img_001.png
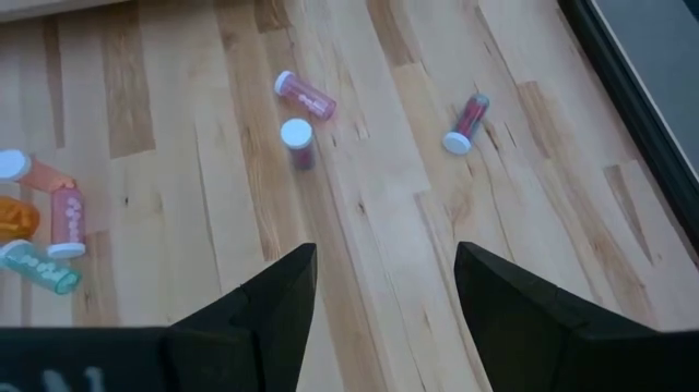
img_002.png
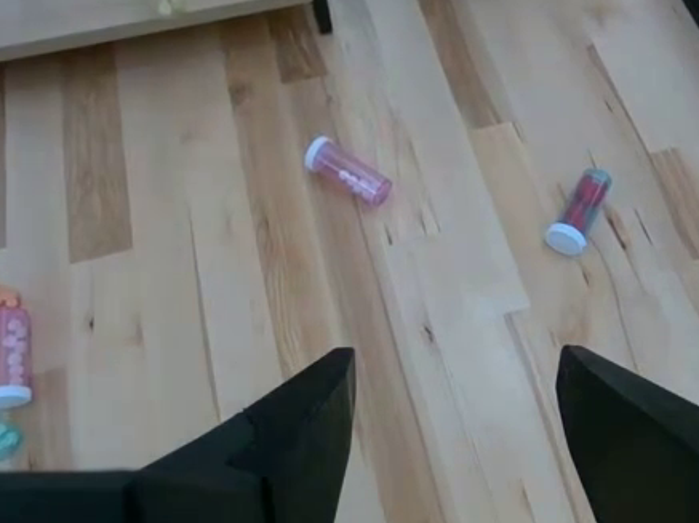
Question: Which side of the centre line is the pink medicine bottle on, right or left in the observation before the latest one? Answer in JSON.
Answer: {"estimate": "left"}

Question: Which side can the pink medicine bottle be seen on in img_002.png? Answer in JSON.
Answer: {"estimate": "right"}

